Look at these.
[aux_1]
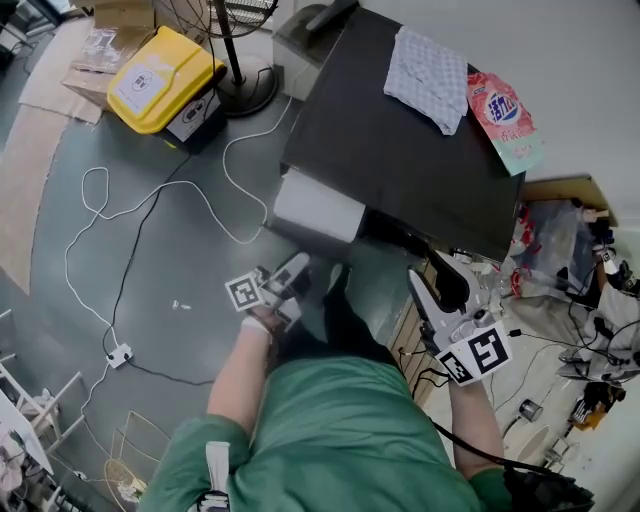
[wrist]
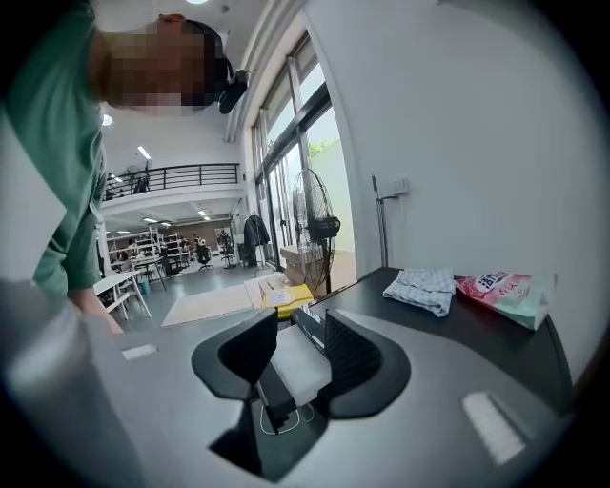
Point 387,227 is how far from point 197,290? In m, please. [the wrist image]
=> 3.79
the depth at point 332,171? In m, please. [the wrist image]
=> 1.53
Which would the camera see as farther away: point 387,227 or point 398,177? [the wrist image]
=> point 387,227
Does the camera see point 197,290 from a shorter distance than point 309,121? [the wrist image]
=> no
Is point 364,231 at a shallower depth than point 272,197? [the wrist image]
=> yes
